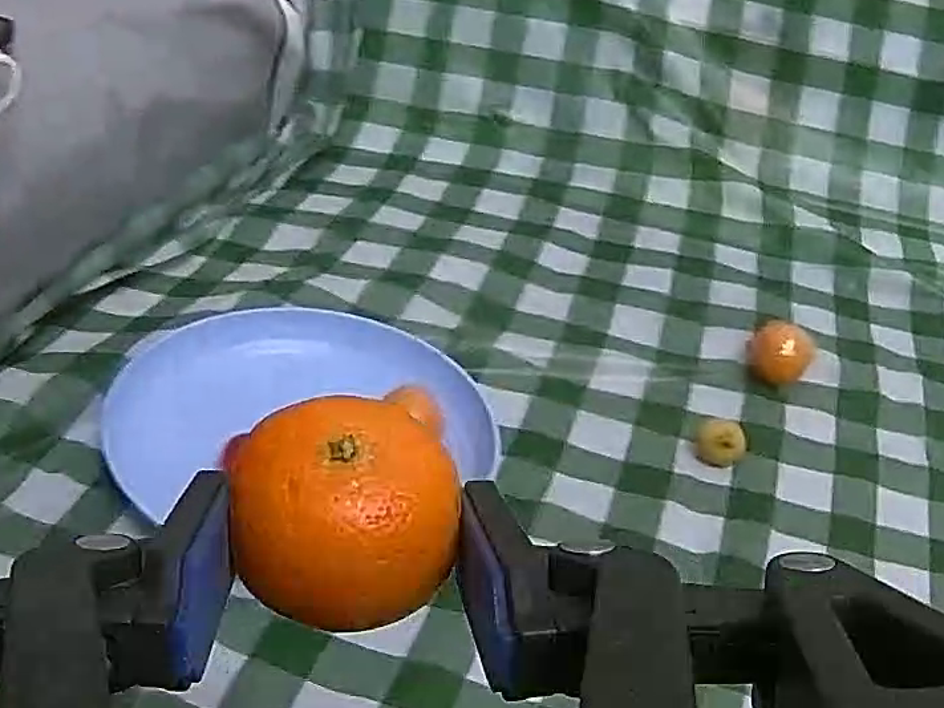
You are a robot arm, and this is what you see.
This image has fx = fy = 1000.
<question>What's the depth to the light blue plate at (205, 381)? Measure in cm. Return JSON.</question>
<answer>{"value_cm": 52.9}</answer>
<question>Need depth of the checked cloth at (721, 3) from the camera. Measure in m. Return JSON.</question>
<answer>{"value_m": 0.741}</answer>
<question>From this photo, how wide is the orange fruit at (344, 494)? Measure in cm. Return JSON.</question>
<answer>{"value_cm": 3.0}</answer>
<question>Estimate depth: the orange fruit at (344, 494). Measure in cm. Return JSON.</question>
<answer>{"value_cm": 12.5}</answer>
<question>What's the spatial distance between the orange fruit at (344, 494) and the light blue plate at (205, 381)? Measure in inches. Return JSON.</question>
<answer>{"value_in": 16.2}</answer>
